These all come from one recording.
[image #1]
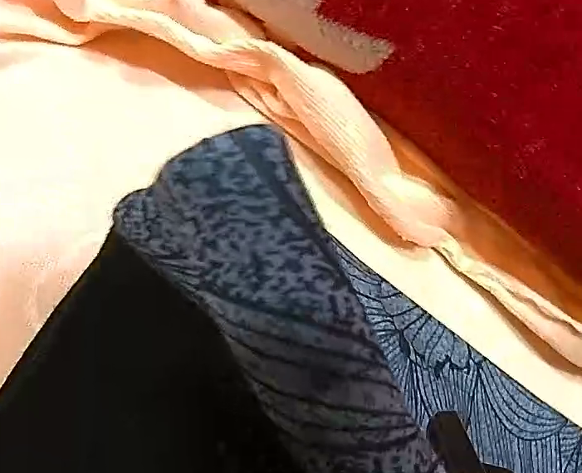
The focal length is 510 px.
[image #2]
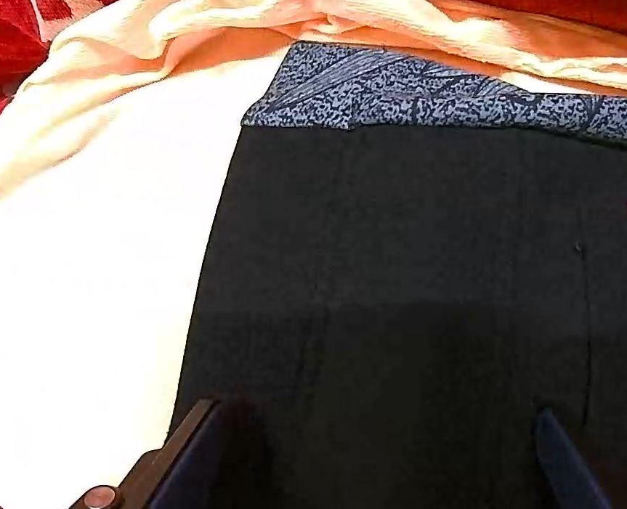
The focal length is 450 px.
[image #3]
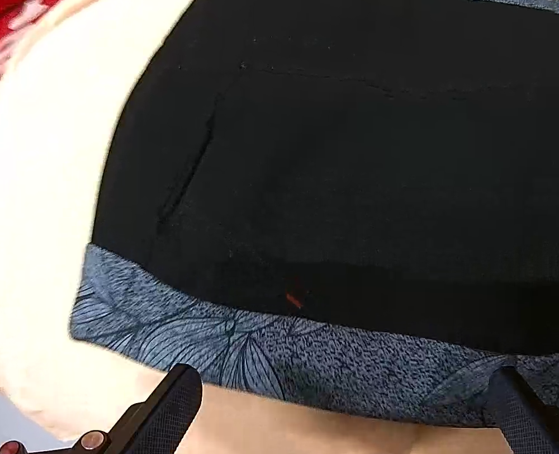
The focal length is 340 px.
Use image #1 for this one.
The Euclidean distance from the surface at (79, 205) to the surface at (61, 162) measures two centimetres.
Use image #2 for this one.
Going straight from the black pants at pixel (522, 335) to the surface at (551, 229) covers four centimetres.
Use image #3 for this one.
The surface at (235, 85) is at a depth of twenty-two centimetres.
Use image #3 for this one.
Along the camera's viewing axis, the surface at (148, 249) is twenty centimetres out.
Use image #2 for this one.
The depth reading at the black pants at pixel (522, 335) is fourteen centimetres.
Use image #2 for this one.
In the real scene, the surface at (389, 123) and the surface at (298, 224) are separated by six centimetres, point to point.
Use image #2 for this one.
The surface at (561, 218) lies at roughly fifteen centimetres from the camera.
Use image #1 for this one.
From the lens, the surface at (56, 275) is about fifteen centimetres away.
